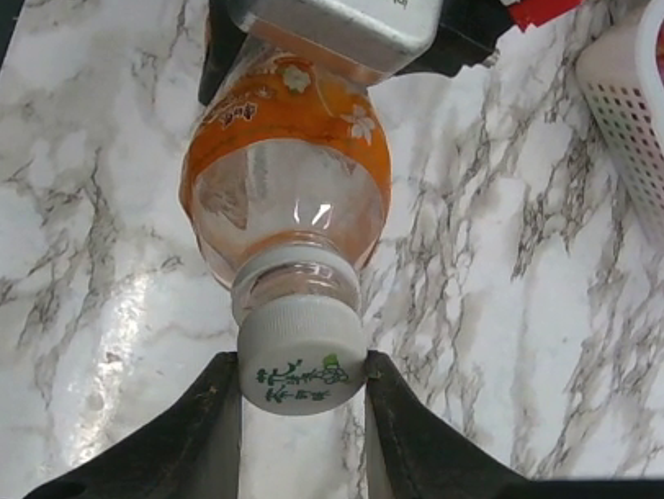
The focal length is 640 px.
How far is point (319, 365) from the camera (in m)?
0.139
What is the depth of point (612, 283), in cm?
54.6
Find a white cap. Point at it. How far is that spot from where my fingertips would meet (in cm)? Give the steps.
Where the fingertips would meet: pixel (305, 368), depth ~ 14.9 cm
White cap: pixel (303, 344), depth ~ 13.4 cm
Forward = object depth - fingertip depth = 13.4 - 14.9 = -1.5 cm
Right of the fingertips ~ 0.0 cm
Down from the fingertips ~ -0.7 cm
Total distance = sqrt(forward**2 + right**2 + down**2) = sqrt((-1.5)**2 + 0.0**2 + (-0.7)**2) = 1.7 cm
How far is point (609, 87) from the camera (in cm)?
44.5
